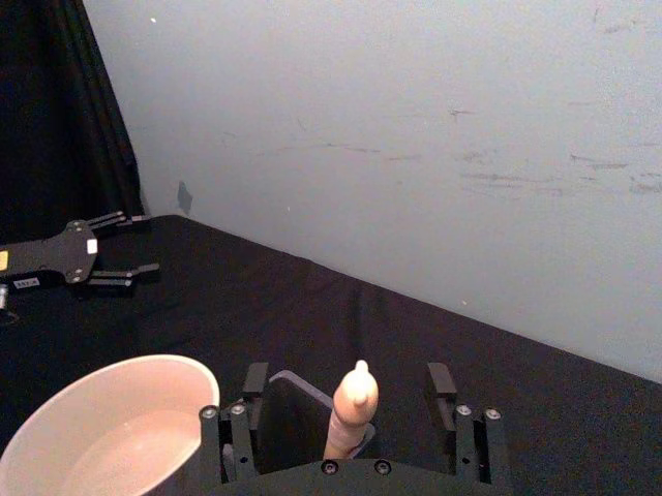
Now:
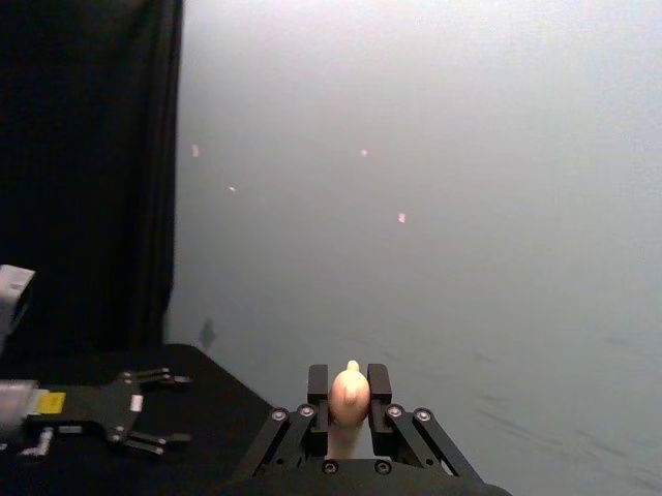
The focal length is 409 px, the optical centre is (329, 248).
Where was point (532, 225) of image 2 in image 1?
out of view
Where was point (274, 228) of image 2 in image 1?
[211, 50]
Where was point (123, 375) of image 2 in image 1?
[72, 225]
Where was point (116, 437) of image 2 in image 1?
[76, 279]
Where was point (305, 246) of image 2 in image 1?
[248, 58]
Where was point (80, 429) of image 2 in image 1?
[37, 281]
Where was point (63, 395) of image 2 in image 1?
[6, 253]
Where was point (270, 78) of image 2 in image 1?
out of view
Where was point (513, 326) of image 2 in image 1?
[491, 62]
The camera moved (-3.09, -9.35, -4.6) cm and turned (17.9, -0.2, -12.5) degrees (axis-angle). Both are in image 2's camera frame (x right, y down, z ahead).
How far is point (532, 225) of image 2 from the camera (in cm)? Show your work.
Match in image 1: out of view, so can't triangulate
Depth by eye ≈ 40.7 cm
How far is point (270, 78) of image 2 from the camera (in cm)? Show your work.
Match in image 1: out of view, so can't triangulate
Depth by eye ≈ 73.2 cm
